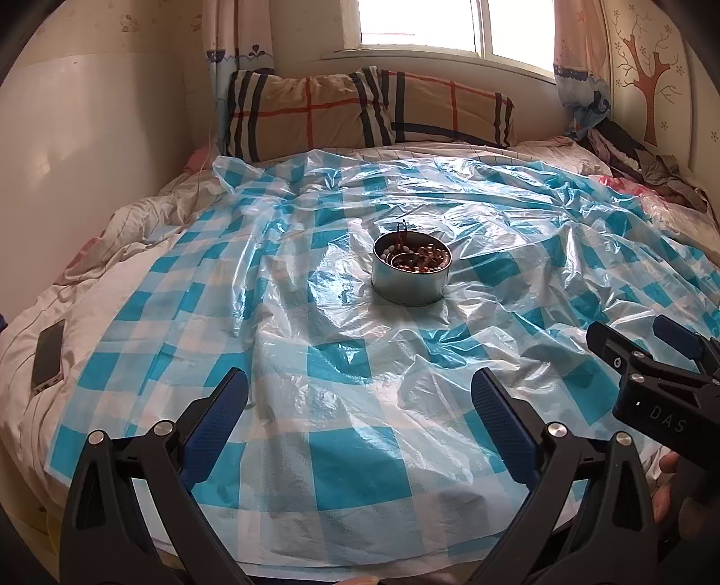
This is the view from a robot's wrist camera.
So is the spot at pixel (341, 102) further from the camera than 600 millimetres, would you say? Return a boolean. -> true
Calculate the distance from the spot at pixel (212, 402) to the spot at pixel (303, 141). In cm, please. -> approx. 99.5 centimetres
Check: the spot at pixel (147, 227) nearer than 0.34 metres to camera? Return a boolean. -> false
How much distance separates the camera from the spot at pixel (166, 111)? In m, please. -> approx. 0.766 metres
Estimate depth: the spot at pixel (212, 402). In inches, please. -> approx. 3.2 inches
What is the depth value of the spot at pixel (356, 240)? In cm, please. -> approx. 41.5 centimetres
